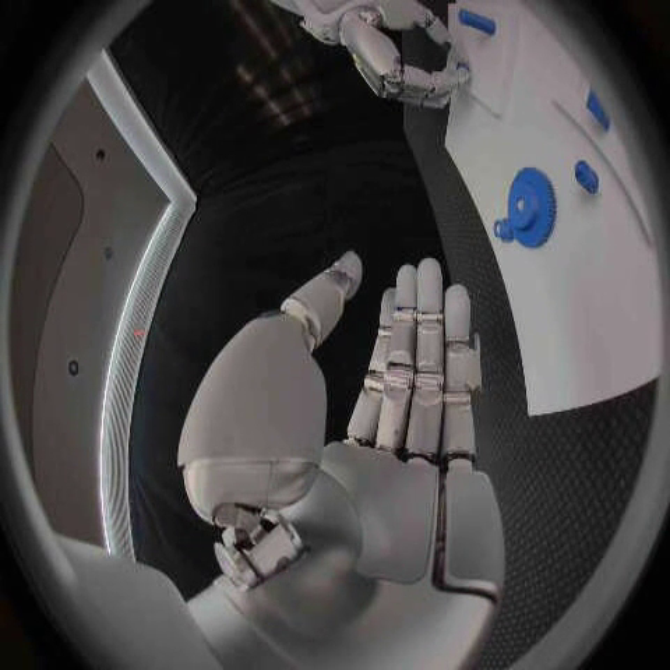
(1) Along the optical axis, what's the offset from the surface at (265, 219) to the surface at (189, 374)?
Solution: about -133 mm
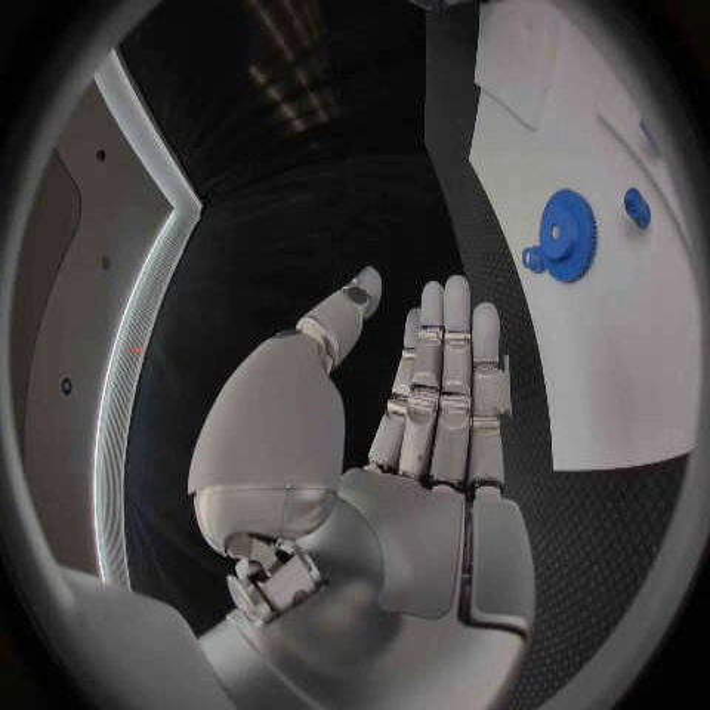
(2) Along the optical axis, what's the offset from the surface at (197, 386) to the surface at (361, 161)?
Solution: about 179 mm
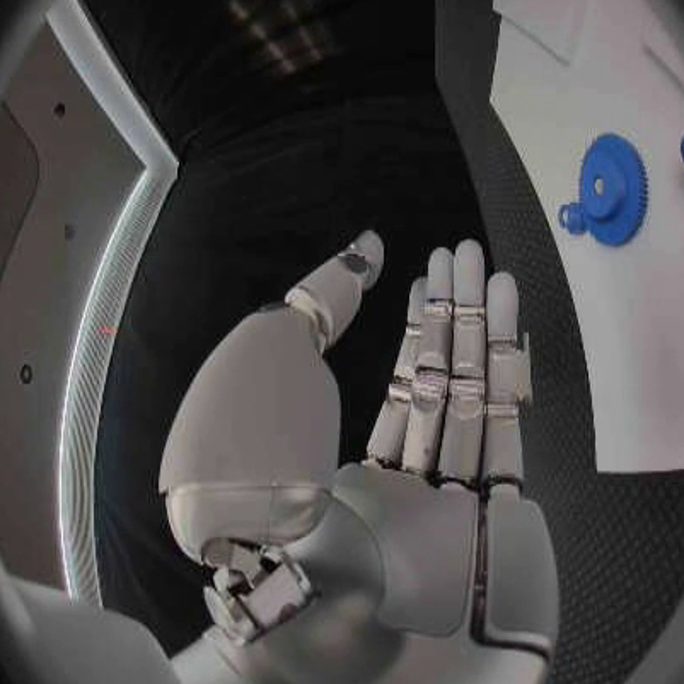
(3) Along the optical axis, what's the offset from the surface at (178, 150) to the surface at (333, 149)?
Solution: about -321 mm
